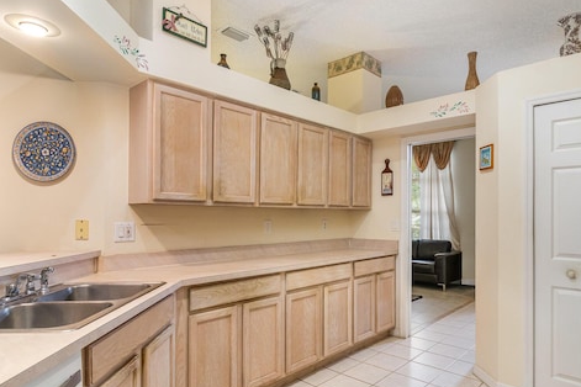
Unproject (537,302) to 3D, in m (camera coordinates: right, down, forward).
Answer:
(1.72, 0.76, 2.26)

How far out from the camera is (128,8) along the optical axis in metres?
2.54

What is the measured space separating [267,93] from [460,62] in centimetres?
238

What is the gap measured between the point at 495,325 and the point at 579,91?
171cm

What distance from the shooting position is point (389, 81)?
4.43 m

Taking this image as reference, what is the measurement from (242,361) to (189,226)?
1.08 metres

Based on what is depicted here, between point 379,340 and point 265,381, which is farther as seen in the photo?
point 379,340

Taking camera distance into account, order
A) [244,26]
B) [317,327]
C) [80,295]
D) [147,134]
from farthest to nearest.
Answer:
[244,26] > [317,327] > [147,134] > [80,295]

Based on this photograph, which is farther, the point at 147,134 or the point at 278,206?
the point at 278,206

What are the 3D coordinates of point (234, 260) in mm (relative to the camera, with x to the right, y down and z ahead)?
(-452, 570, 2918)

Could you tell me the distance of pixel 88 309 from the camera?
64.3 inches

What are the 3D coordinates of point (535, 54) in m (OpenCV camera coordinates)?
(2.62, -1.47, 3.59)

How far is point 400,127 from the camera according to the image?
342 centimetres

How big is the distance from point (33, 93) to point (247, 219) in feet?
5.49

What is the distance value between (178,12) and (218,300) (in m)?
1.89

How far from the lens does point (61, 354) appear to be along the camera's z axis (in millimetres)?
1035

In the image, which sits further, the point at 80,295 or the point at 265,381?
the point at 265,381

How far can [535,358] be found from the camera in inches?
88.0

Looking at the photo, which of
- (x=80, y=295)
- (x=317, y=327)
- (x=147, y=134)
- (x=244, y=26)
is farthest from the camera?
(x=244, y=26)

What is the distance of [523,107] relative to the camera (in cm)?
236

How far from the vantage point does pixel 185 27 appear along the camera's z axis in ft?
7.98

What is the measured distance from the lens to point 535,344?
2242mm

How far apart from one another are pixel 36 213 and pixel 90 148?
500 millimetres
